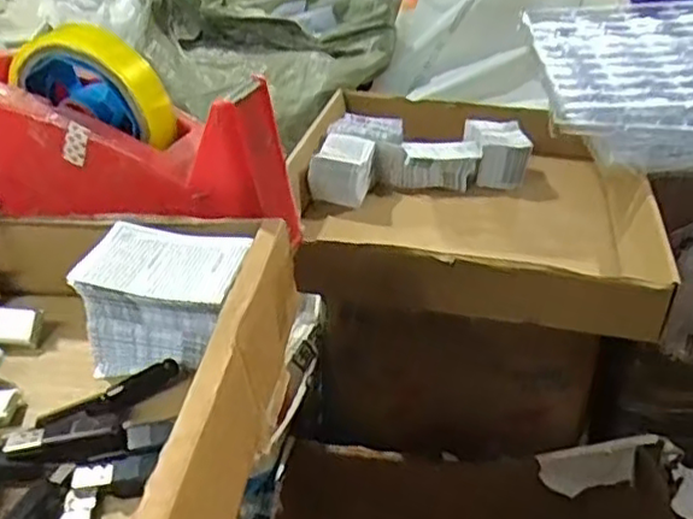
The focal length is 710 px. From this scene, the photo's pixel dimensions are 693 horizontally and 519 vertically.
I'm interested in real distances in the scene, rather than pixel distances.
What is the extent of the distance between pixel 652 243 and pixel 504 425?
0.30 metres

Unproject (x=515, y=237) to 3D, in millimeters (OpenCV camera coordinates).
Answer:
(173, -22, 720)

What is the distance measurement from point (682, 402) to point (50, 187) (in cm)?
66.7

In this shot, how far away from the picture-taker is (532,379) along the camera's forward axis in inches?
30.94

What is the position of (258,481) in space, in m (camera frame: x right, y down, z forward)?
(-0.096, 0.242, 0.773)

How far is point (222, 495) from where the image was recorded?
0.27 meters

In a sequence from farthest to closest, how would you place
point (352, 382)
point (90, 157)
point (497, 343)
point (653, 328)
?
point (352, 382)
point (497, 343)
point (653, 328)
point (90, 157)

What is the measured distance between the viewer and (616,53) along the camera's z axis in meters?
0.82

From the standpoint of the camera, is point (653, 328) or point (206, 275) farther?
point (653, 328)

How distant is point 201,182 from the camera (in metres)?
0.38

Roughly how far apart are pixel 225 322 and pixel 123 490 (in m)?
0.08

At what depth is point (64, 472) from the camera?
28.9 centimetres

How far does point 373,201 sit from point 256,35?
2.447 ft

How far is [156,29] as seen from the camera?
1299 millimetres

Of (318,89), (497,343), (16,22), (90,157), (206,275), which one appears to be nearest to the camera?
(206,275)

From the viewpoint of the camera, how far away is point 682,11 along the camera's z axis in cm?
85.5

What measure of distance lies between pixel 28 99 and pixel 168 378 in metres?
0.18

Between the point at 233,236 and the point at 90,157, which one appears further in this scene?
the point at 90,157

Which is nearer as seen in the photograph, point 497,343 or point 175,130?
point 175,130

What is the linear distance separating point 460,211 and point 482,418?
0.26 metres

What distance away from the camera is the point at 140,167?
1.280 feet

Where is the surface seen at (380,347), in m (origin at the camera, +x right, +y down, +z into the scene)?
(0.038, 0.098, 0.783)

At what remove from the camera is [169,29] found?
135.7 cm
